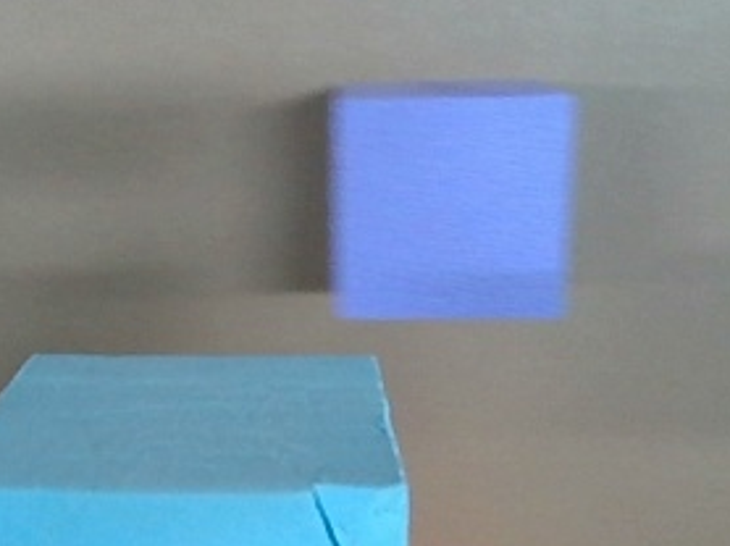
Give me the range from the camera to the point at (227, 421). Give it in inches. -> about 5.4 inches
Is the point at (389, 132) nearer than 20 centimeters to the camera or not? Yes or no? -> no
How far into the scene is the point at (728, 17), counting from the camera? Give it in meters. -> about 0.314 meters
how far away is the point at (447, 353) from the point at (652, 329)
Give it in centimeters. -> about 6.6 centimeters
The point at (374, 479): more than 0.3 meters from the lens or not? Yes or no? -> no
